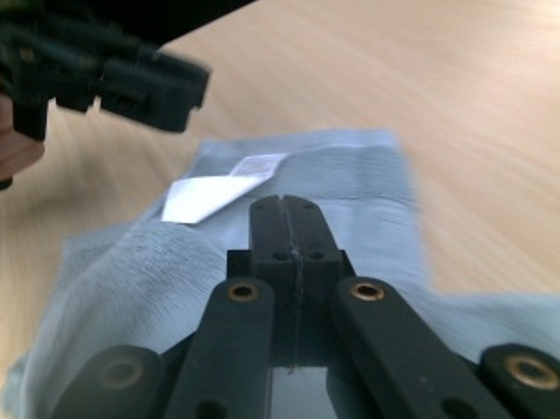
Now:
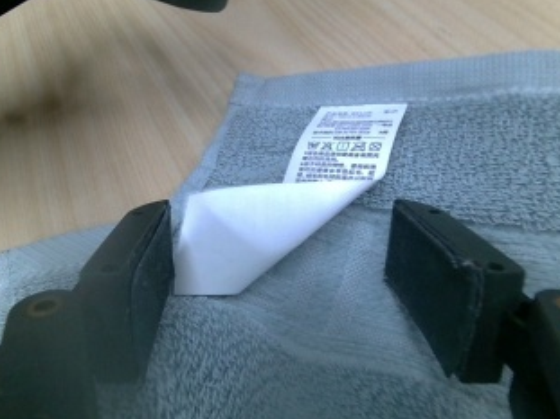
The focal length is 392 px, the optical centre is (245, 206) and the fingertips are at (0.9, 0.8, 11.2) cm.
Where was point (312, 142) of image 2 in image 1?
[240, 172]
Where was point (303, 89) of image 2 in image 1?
[236, 147]
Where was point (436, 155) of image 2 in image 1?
[295, 174]
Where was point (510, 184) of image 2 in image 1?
[322, 182]
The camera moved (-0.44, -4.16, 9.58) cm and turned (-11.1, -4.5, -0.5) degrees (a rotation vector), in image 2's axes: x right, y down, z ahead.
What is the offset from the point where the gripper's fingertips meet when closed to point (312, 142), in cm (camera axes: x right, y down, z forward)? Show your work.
Match in image 1: (240, 172)
Lens distortion: small
Corrected for the turn = (240, 172) rotated by (11.1, 4.5, 0.5) degrees = (272, 93)
Disparity in y = 93 - 142 = -49 px
Pixels from centre = 93 - 206 = -113 px
Depth = (focal length × move down - pixels from centre × move ahead) / disparity = (392 × (-4.16) - (-113) × 9.58) / (-49) = (-1630.72 - (-1082.54)) / (-49) = -548.18 / (-49) = 11.2 cm
Right of the camera = (x - centre x) × depth / focal length = (312 - 245) × 11.2 / 392 = 1.9 cm
Down from the camera = (y - centre y) × depth / focal length = (142 - 206) × 11.2 / 392 = -1.8 cm
Offset = (right, down, depth) - fingertips = (1.9, -1.8, 11.2) - (0.9, 0.8, 11.2) = (1.0, -2.6, 0.0) cm
Is that point where the fingertips would close? no
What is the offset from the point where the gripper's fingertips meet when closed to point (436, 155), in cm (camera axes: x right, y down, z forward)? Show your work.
Match in image 1: (295, 174)
Lens distortion: small
Corrected for the turn = (295, 174) rotated by (11.1, 4.5, 0.5) degrees = (330, 95)
Disparity in x = 330 - 436 = -106 px
Pixels from centre = 330 - 245 = 85 px
Depth = (focal length × move right - pixels from centre × move ahead) / disparity = (392 × (-0.44) - 85 × 9.58) / (-106) = (-172.48 - 814.3) / (-106) = -986.78 / (-106) = 9.3 cm
Right of the camera = (x - centre x) × depth / focal length = (436 - 245) × 9.3 / 392 = 4.5 cm
Down from the camera = (y - centre y) × depth / focal length = (155 - 206) × 9.3 / 392 = -1.2 cm
Offset = (right, down, depth) - fingertips = (4.5, -1.2, 9.3) - (0.9, 0.8, 11.2) = (3.6, -2.0, -1.9) cm
Is that point where the fingertips would close? no
